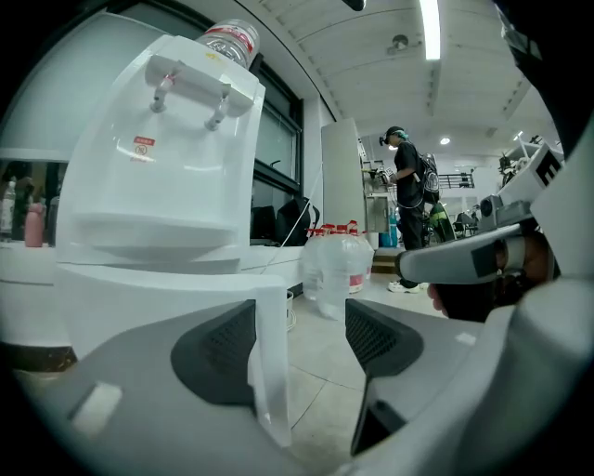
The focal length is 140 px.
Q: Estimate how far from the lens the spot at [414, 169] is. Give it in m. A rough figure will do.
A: 0.85 m from the camera.
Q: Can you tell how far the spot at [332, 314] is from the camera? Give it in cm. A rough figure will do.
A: Close to 67 cm.
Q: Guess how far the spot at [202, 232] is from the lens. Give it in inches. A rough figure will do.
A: The depth is 7 in.
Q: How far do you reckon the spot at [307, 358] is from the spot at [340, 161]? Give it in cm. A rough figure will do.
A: Just about 160 cm.
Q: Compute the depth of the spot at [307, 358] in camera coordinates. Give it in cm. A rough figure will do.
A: Approximately 40 cm.
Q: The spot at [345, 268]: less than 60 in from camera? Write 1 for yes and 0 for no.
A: 1
